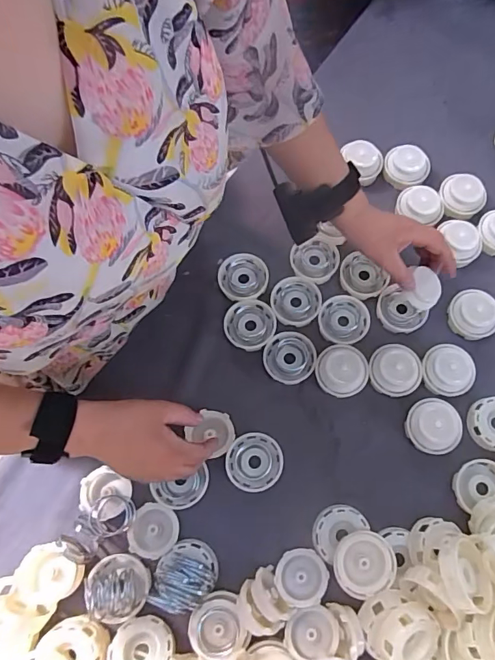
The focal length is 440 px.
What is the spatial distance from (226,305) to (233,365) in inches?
2.93

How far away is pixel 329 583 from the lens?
0.430m

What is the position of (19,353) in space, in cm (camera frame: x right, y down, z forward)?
(-14.5, 1.6, 30.0)

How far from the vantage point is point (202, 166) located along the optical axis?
0.301 m

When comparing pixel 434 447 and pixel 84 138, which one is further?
pixel 434 447

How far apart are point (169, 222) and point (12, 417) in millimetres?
185

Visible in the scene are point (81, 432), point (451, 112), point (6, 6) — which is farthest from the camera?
point (451, 112)

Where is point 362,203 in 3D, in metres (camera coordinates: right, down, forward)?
(0.120, -0.130, 0.453)

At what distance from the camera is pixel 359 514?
448 millimetres

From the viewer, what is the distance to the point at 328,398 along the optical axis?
509mm

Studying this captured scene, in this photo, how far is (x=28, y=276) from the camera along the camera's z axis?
0.244 meters

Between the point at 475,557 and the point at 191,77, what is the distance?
1.507ft

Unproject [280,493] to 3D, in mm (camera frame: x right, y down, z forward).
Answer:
(36, 178, 470)

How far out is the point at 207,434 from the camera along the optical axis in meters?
0.489

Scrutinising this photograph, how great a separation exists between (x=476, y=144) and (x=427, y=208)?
162mm

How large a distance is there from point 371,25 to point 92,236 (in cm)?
66.3

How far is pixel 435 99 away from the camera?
0.649 metres

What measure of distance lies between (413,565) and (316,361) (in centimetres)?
23.3

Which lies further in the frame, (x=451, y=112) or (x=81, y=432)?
(x=451, y=112)

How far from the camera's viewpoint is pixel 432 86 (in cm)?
65.5

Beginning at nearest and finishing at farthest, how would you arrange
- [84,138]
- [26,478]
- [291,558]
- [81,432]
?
[84,138] < [81,432] < [291,558] < [26,478]

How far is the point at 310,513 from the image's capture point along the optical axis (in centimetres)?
46.0

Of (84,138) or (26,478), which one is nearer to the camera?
(84,138)
